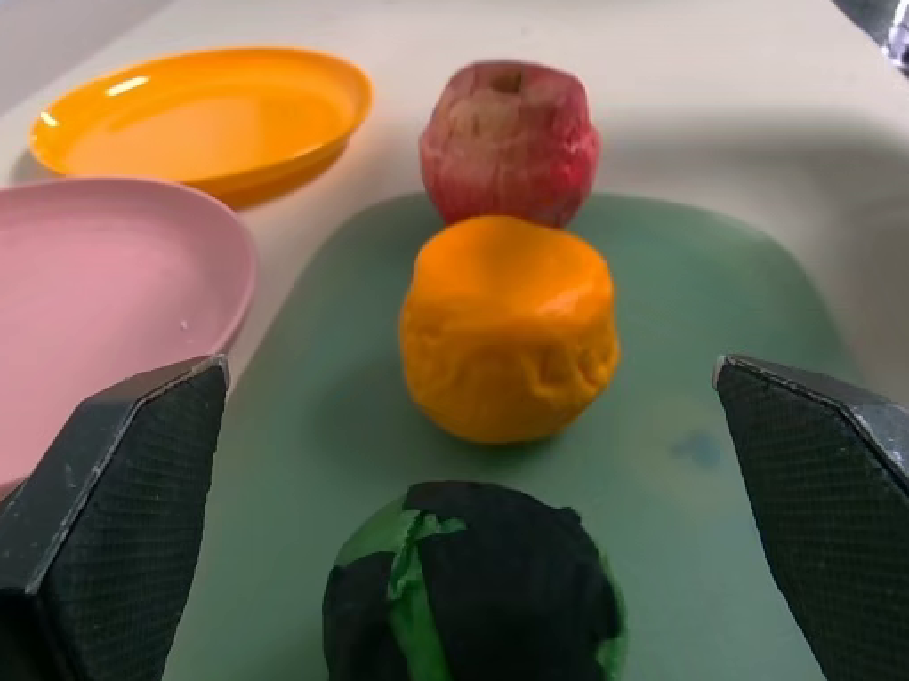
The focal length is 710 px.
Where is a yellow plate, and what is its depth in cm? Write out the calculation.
Location: (205, 116)
Endpoints: (31, 127), (358, 127)
Span in the image = 358 - 31 = 327 px
True span ≈ 19.2 cm
Distance from the camera = focal length * true span / span in the image = 710 * 19.2 / 327 = 41.7 cm
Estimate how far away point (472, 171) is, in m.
0.270
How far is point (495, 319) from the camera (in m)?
0.189
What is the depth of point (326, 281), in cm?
29.4
